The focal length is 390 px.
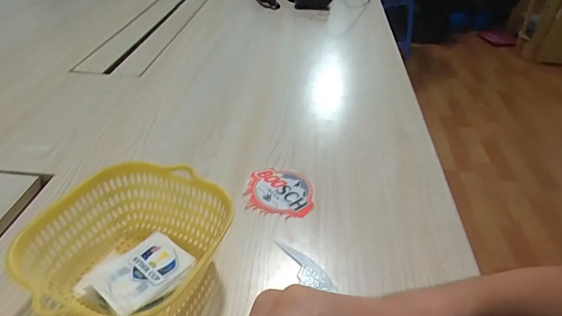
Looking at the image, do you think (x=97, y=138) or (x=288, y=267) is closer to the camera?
(x=288, y=267)

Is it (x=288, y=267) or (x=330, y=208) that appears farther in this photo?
(x=330, y=208)

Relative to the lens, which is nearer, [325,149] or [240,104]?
[325,149]

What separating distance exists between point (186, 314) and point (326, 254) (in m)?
0.156

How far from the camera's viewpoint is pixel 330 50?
0.947m

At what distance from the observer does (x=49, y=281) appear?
357 millimetres

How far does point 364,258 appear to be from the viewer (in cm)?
42.0

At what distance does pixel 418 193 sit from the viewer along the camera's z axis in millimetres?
522

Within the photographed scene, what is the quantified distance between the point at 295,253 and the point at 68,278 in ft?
0.749

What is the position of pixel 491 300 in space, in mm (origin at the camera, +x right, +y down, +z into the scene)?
(141, 96, 262)

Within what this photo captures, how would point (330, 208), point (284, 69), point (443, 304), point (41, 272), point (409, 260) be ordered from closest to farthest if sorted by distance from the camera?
point (443, 304), point (41, 272), point (409, 260), point (330, 208), point (284, 69)

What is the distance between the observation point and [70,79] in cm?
76.4

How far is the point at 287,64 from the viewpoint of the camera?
32.65 inches

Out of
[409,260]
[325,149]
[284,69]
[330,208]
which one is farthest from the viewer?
[284,69]

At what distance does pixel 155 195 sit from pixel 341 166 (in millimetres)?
257

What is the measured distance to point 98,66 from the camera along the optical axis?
78.8 centimetres

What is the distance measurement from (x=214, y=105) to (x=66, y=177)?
26.3 cm

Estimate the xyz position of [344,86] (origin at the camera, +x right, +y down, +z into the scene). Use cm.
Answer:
(12.4, -14.0, 76.2)

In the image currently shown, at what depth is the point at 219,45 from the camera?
795mm

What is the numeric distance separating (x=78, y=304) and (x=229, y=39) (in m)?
0.582

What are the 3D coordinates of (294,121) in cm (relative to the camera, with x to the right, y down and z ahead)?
(2.3, -6.2, 67.1)

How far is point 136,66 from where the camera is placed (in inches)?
29.96

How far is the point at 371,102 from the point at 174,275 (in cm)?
49.6
